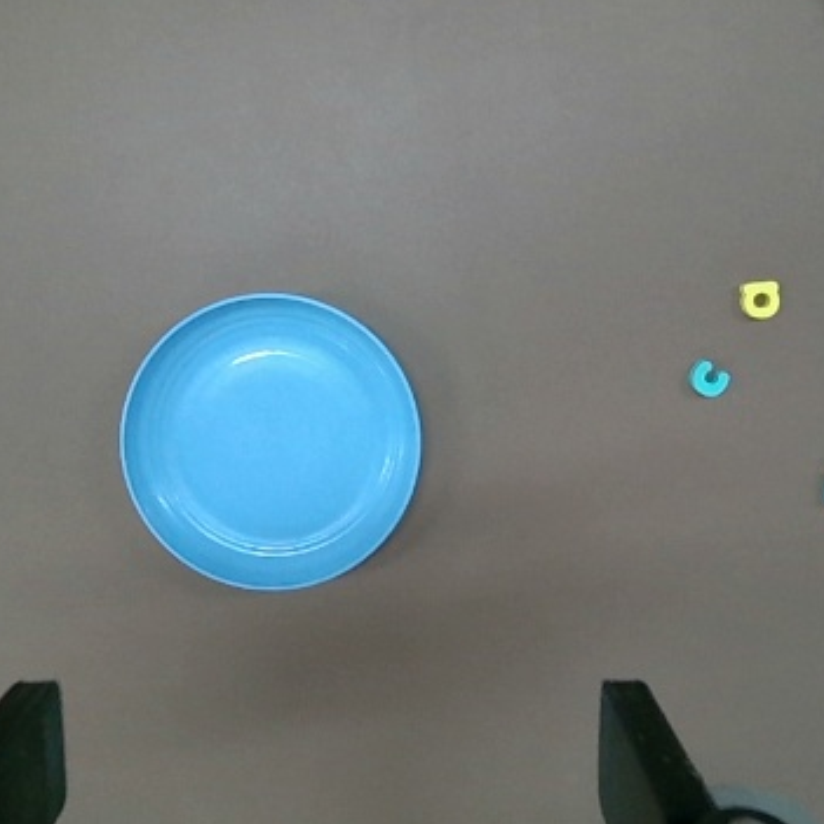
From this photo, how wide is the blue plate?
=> approx. 19.5 centimetres
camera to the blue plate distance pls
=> approx. 61.7 centimetres
